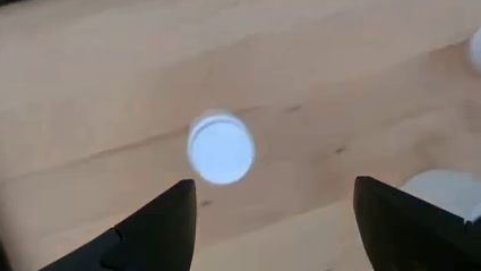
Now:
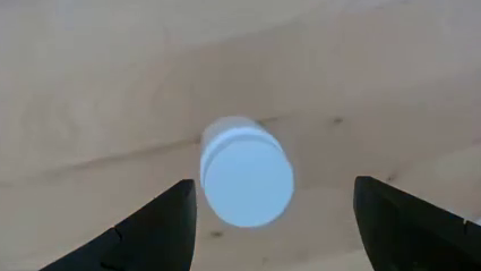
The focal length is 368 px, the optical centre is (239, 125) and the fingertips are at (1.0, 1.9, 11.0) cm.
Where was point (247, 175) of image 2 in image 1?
[220, 147]
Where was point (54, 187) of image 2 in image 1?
[78, 173]
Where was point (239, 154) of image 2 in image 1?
[213, 134]
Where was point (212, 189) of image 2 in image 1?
[196, 159]
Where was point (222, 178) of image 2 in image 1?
[203, 150]
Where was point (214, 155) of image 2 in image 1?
[195, 137]
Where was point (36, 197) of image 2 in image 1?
[65, 182]
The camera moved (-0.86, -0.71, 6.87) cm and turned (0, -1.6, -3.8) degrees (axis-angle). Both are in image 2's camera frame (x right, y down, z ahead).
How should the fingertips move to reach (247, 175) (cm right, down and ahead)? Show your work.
Match in image 1: (220, 147)
Lens distortion: small
With the camera's turn undone = (220, 147) rotated by (0, 1.6, 3.8) degrees = (229, 146)
Disparity in y = 146 - 175 = -29 px
Pixels from centre = 146 - 125 = 21 px
Depth = (focal length * move down - pixels from centre * move ahead) / disparity = (368 * (-0.71) - 21 * 6.87) / (-29) = (-261.28 - 144.27) / (-29) = -405.55 / (-29) = 14.0 cm
Right of the camera = (x - centre x) * depth / focal length = (247 - 239) * 14.0 / 368 = 0.3 cm
Down from the camera = (y - centre y) * depth / focal length = (175 - 125) * 14.0 / 368 = 1.9 cm
Offset = (right, down, depth) - fingertips = (0.3, 1.9, 14.0) - (1.0, 1.9, 11.0) = (-0.7, 0.0, 3.0) cm
Between the fingers? no
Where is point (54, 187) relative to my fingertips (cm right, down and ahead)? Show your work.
Match in image 1: (78, 173)
Lens distortion: small
With the camera's turn undone = (78, 173) rotated by (0, 1.6, 3.8) degrees = (87, 162)
Disparity in x = 87 - 54 = 33 px
Pixels from centre = 87 - 239 = -152 px
Depth = (focal length * move right - pixels from centre * move ahead) / disparity = (368 * (-0.86) - (-152) * 6.87) / 33 = (-316.48 - (-1044.24)) / 33 = 727.76 / 33 = 22.1 cm
Right of the camera = (x - centre x) * depth / focal length = (54 - 239) * 22.1 / 368 = -11.1 cm
Down from the camera = (y - centre y) * depth / focal length = (187 - 125) * 22.1 / 368 = 3.7 cm
Offset = (right, down, depth) - fingertips = (-11.1, 3.7, 22.1) - (1.0, 1.9, 11.0) = (-12.1, 1.8, 11.1) cm
Between the fingers? no
